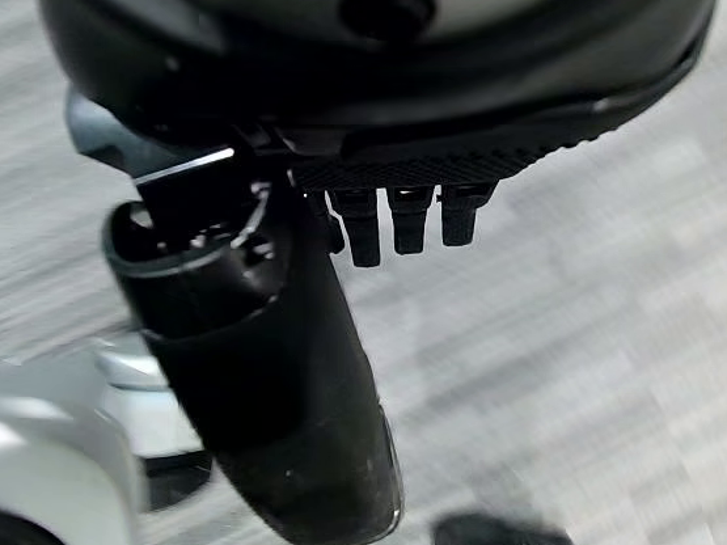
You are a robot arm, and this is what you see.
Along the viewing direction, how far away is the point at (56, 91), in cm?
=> 59.7 cm
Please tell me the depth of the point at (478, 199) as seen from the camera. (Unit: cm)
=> 12.1 cm
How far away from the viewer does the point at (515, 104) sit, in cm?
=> 5.5 cm
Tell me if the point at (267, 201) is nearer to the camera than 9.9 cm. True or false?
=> true
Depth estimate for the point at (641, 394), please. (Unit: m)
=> 0.603 m
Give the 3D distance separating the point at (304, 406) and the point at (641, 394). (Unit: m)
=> 0.703 m
